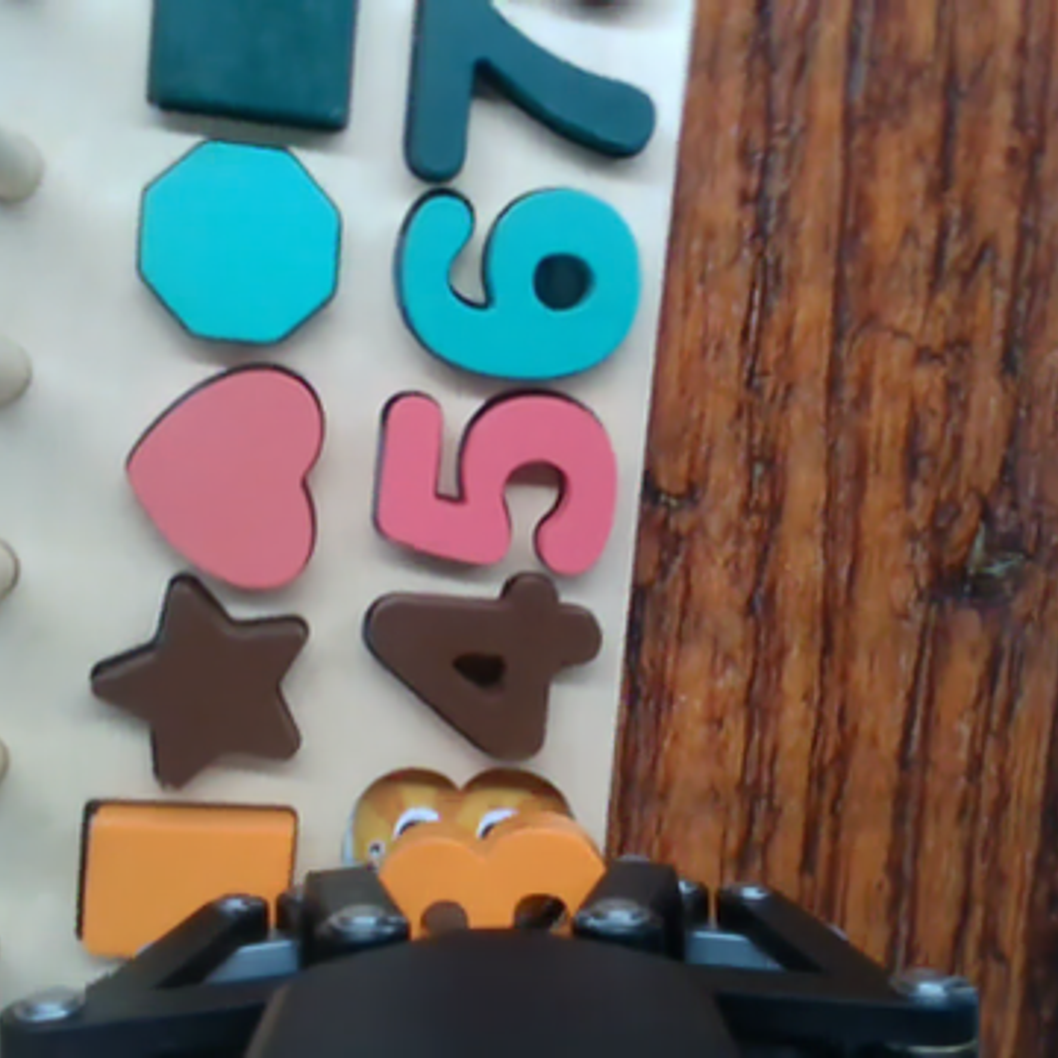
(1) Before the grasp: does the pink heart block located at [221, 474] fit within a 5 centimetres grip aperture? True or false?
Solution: true
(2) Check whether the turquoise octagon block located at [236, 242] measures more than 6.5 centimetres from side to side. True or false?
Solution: false
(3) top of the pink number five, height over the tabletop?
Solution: 1.7 centimetres
